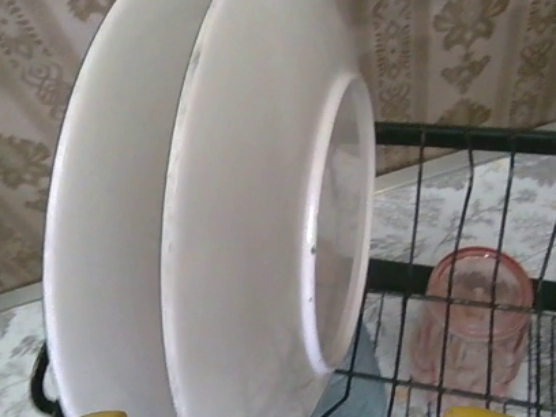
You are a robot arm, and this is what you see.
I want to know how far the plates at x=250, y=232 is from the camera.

Maybe 13.2 centimeters.

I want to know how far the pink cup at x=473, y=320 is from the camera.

Maybe 30.9 centimeters.

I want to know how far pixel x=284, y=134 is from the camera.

Maybe 14.0 centimeters.

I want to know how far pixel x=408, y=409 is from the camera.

Maybe 40.2 centimeters.

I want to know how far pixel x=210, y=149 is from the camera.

Maybe 12.1 centimeters.

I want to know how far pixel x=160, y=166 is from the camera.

Maybe 14.3 centimeters.

